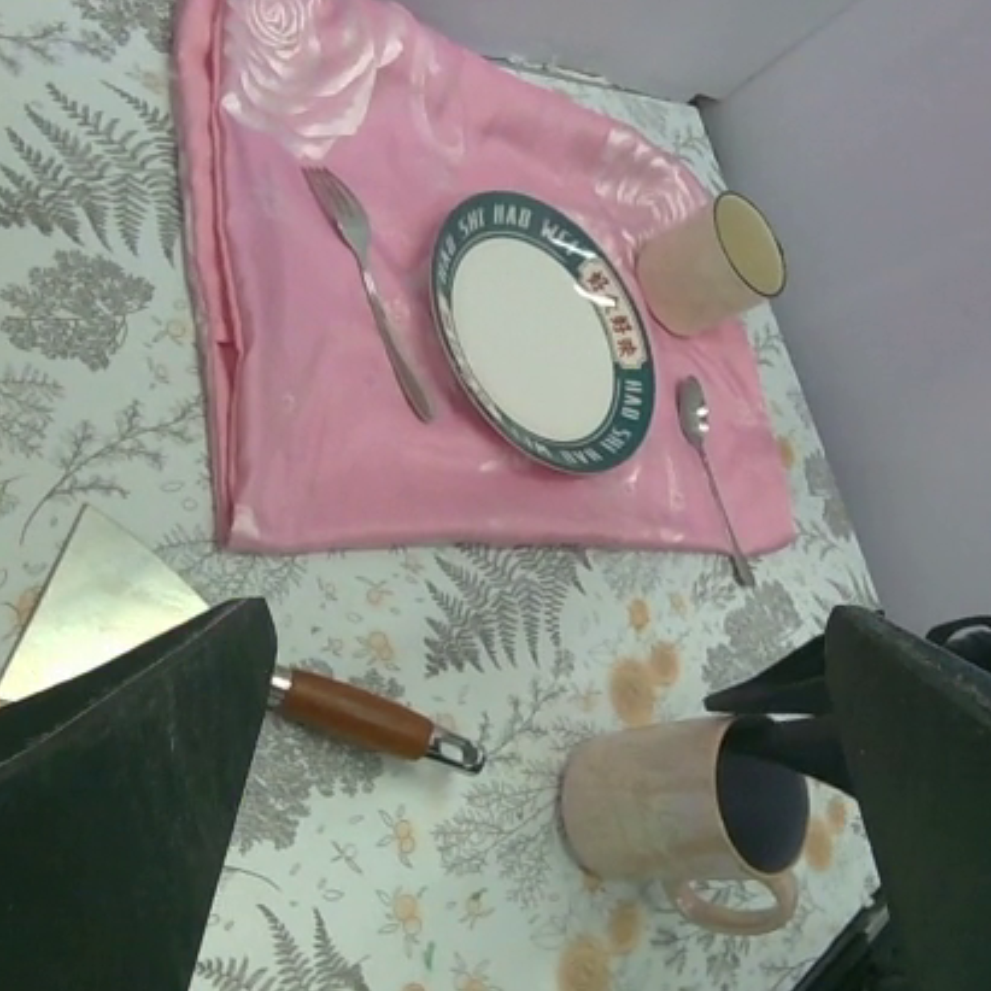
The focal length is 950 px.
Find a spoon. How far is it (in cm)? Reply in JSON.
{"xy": [688, 396], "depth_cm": 73.5}
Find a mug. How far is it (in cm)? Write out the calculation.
Location: (661, 806)
Edges: (563, 827), (806, 827)
Size in the image = 806 - 563 = 243 px
Actual size ~ 13.6 cm
Depth = focal length * actual size / size in the image = 950 * 13.6 / 243 = 53.2 cm
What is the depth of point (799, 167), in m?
0.914
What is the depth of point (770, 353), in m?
0.878
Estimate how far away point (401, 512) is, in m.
0.518
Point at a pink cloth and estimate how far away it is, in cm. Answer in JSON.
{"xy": [297, 71], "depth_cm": 54.9}
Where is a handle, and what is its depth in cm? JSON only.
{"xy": [700, 910], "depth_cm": 55.2}
